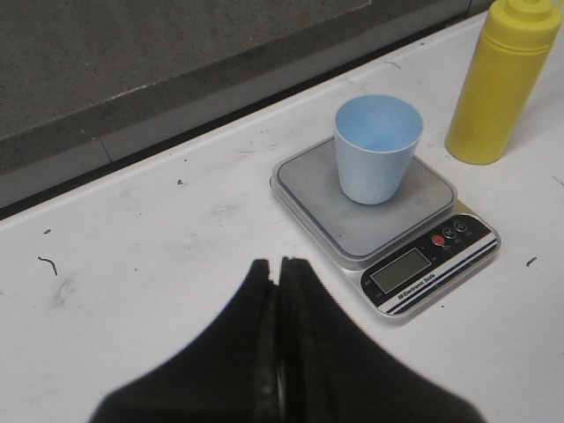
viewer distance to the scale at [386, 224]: 405 millimeters.
